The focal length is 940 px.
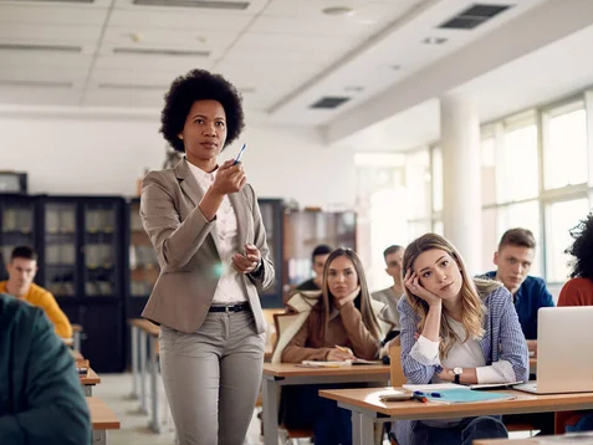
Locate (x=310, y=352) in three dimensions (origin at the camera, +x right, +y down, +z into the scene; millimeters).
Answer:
(65, 618, 4491)

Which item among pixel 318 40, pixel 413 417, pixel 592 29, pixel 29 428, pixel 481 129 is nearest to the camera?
pixel 29 428

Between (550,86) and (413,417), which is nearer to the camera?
(413,417)

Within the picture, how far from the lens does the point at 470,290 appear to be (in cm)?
337

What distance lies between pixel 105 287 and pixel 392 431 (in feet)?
29.3

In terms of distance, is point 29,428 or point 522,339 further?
point 522,339

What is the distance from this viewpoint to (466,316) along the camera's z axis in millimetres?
3336

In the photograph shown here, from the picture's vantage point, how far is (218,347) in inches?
111

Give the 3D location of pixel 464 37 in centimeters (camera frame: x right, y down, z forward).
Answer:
(148, -162, 830)

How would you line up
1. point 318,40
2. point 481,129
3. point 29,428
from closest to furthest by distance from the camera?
point 29,428
point 318,40
point 481,129

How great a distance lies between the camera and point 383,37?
8274 mm

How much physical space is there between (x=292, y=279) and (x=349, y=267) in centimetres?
785

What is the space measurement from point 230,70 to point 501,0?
3.42 meters

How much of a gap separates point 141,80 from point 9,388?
884 cm

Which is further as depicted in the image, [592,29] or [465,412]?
[592,29]

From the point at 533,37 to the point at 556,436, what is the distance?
6187mm

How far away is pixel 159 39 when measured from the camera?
27.9 ft

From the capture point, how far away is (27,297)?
20.7ft

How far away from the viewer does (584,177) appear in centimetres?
917

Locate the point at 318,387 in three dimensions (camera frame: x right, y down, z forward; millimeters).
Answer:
(104, 768, 4401)

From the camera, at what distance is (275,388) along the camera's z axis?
409 centimetres

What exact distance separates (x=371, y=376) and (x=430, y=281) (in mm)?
985

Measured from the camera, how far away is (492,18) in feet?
25.1
